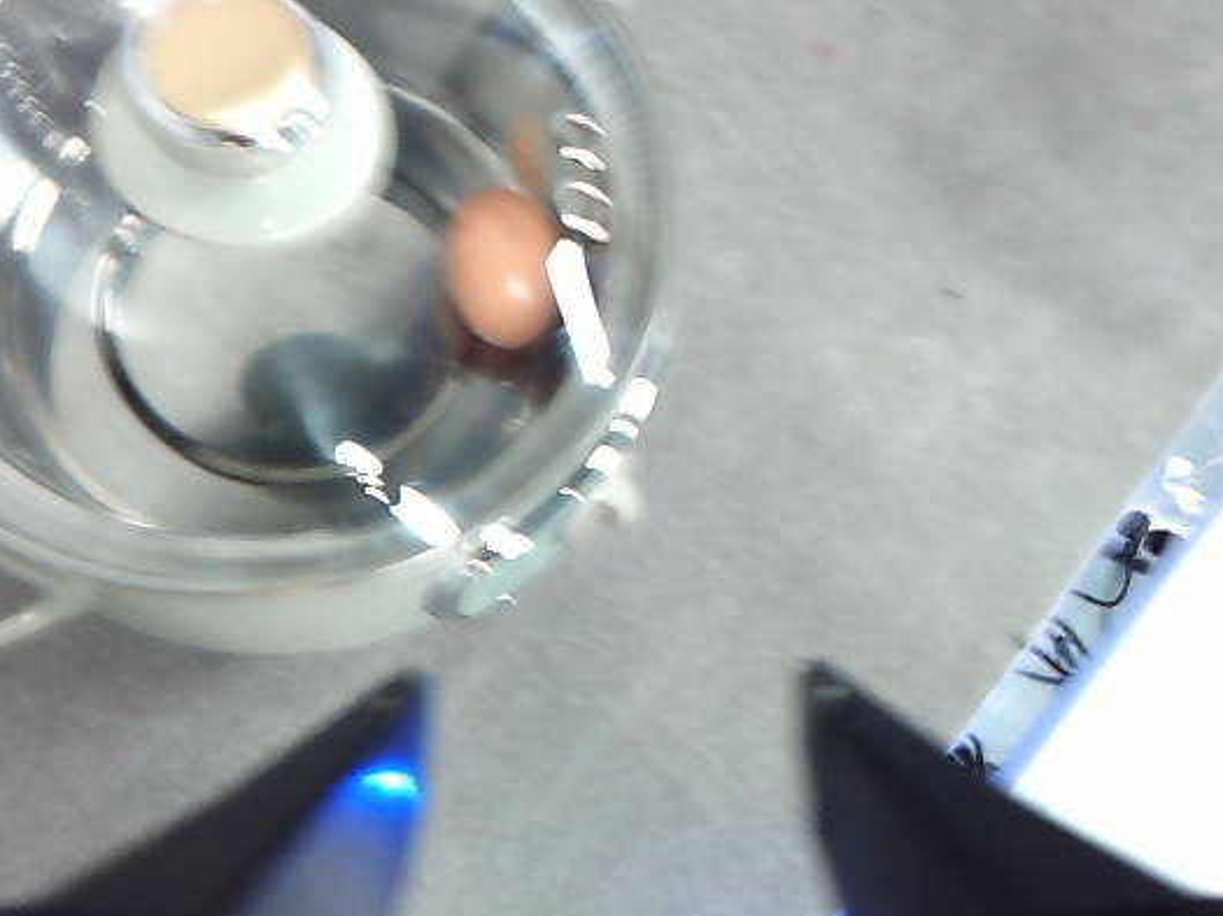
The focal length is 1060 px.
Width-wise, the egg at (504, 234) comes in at 38 millimetres.
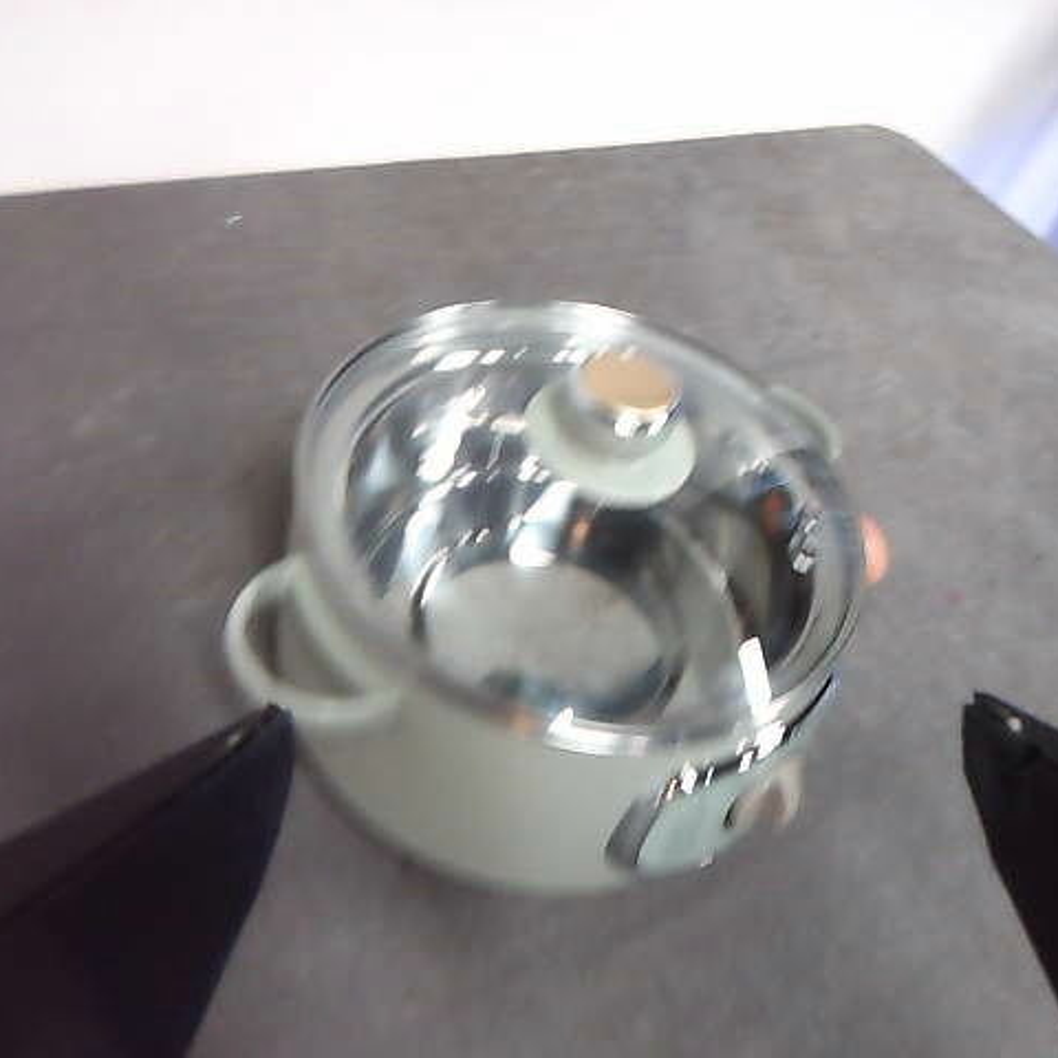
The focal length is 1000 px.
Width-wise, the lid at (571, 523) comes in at 233 millimetres.
